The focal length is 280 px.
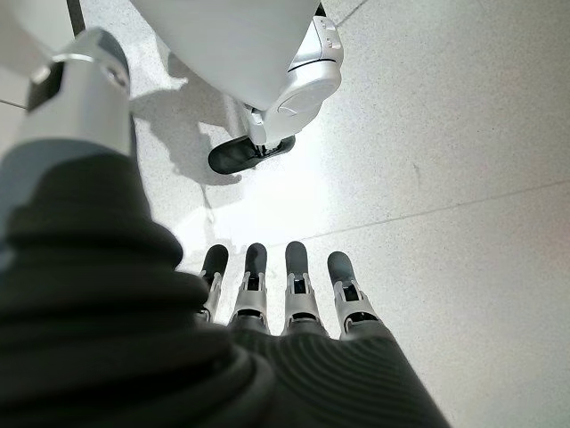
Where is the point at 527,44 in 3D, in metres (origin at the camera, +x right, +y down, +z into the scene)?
(0.592, -0.346, 0.643)

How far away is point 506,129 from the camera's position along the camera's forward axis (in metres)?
0.648

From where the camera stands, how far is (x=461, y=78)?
2.066ft

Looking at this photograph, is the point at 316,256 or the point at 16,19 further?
the point at 316,256

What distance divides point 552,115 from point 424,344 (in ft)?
1.990

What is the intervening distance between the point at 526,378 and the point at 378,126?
71.5 centimetres

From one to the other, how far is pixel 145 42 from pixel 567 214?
102.6 centimetres

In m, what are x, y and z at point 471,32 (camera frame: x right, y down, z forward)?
(0.451, -0.361, 0.627)

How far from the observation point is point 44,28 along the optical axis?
39.8 centimetres

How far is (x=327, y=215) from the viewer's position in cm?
61.4

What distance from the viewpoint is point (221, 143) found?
58.6 centimetres

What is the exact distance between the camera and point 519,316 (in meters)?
0.678

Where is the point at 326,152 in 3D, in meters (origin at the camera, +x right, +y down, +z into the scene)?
(0.132, -0.097, 0.606)

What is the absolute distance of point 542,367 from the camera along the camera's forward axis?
694 mm

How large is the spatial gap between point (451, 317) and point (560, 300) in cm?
28.8

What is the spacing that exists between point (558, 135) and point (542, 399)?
645 millimetres

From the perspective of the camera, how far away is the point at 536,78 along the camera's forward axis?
0.650 meters

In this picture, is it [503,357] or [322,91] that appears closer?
[322,91]

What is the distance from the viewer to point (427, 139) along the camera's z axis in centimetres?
62.9

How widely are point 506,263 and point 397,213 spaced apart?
11.51 inches

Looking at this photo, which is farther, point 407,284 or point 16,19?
point 407,284
